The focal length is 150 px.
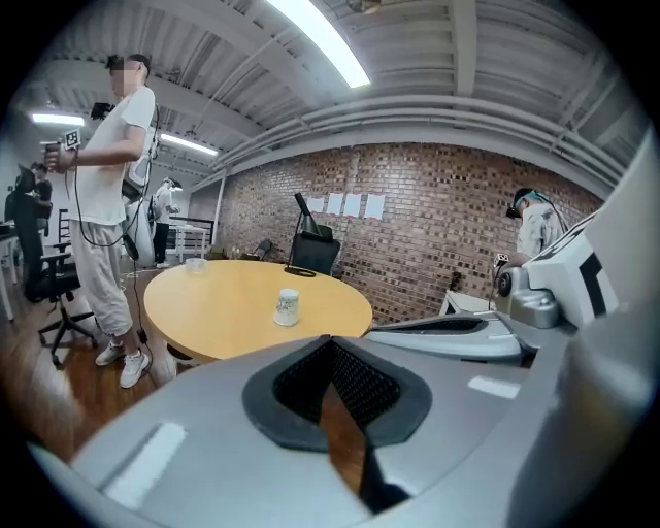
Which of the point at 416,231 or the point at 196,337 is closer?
the point at 196,337

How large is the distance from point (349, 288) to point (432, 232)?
1.282 metres

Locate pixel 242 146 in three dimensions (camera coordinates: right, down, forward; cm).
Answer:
(-188.2, -248.8, 263.3)

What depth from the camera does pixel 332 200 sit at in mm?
2167

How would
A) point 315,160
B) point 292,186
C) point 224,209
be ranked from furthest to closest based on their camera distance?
point 224,209 > point 292,186 > point 315,160

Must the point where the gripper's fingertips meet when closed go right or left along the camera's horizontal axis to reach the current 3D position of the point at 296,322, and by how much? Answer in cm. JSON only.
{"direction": "left", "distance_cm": 11.4}

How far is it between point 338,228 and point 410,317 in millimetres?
1471

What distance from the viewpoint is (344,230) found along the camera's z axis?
2074mm

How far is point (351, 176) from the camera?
2.015 m

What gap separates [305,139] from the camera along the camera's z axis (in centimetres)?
244.7

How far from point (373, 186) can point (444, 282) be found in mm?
1444

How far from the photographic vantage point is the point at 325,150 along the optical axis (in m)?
2.229

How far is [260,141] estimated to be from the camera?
252.4 centimetres

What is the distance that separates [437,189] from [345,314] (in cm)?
180.7

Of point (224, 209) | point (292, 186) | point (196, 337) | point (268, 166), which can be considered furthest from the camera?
point (224, 209)

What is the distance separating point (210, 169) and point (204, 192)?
0.864m

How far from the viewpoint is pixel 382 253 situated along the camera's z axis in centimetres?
182.8

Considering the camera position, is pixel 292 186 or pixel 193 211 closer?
pixel 292 186

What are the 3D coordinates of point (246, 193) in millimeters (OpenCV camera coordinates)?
(-2068, -1715, 3410)

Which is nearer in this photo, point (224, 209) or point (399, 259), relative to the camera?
point (399, 259)

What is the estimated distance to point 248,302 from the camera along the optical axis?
0.507 metres

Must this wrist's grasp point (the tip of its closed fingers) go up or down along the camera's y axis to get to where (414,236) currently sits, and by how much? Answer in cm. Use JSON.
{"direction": "up", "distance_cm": 34.7}

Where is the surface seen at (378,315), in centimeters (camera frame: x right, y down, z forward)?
(61.1, 66.5, 185.5)

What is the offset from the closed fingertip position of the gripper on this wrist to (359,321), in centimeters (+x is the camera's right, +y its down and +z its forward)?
(9.8, 16.3, 43.5)

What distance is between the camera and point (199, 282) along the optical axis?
0.548 meters

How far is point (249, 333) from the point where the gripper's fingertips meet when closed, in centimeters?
34.8

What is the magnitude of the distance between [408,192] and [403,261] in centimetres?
83.0
